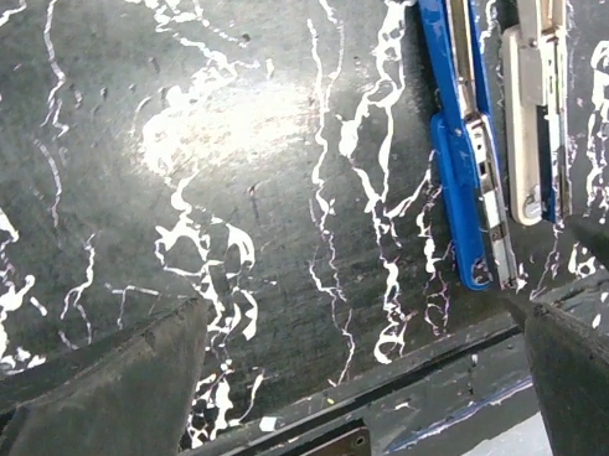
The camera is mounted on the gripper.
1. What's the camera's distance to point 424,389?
44.8 cm.
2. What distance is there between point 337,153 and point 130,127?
11.5 cm.
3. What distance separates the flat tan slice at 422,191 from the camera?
I don't see the flat tan slice anywhere in the frame.
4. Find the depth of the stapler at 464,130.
32.1 cm.
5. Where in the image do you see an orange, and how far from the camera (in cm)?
I can't find the orange in this picture.
